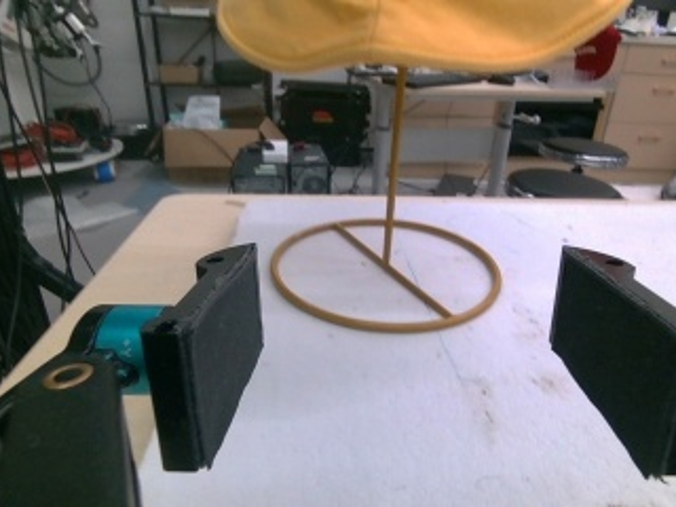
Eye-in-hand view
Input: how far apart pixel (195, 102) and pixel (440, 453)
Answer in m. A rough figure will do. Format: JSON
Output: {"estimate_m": 2.6}
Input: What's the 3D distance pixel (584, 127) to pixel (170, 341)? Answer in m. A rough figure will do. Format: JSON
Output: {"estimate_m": 3.0}
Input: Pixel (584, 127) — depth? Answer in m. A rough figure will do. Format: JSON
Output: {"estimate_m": 2.6}
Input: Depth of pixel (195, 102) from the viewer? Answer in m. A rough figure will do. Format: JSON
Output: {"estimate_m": 2.5}
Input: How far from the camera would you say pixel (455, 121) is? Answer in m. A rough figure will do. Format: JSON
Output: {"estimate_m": 2.5}
